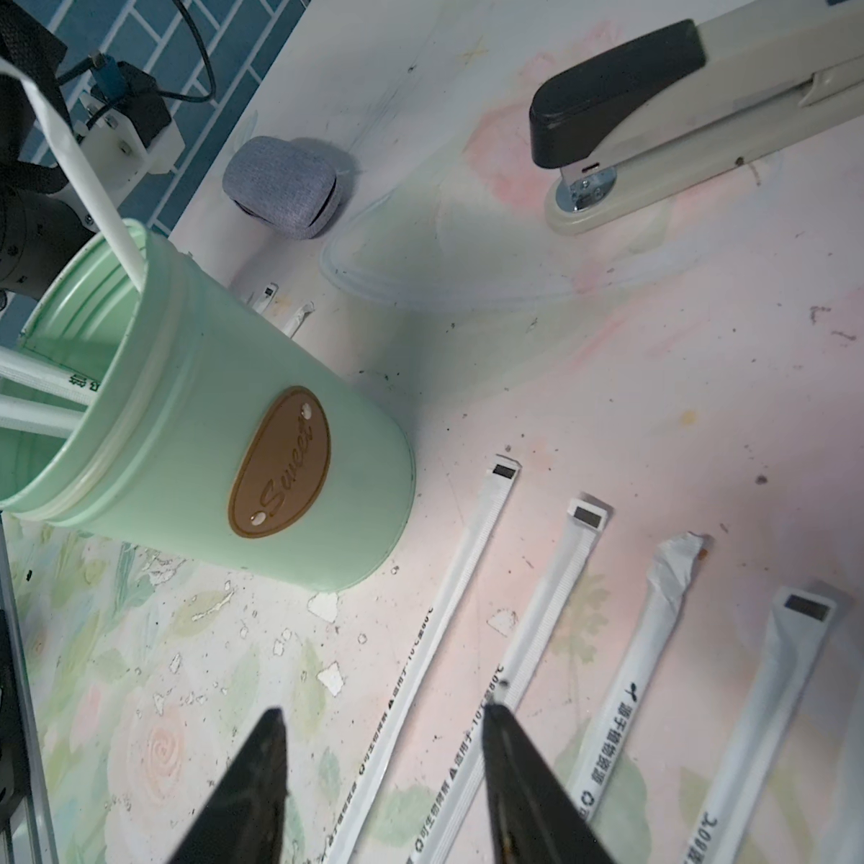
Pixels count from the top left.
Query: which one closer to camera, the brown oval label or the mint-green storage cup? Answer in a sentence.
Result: Of the brown oval label and the mint-green storage cup, the camera is closer to the mint-green storage cup.
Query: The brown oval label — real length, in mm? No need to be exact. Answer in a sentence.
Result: The estimated length of the brown oval label is 58 mm.
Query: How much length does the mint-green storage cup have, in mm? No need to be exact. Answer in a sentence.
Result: The estimated length of the mint-green storage cup is 187 mm.
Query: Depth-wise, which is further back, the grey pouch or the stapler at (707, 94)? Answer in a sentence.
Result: In terms of distance to the camera, between the grey pouch and the stapler at (707, 94) the larger belongs to the grey pouch.
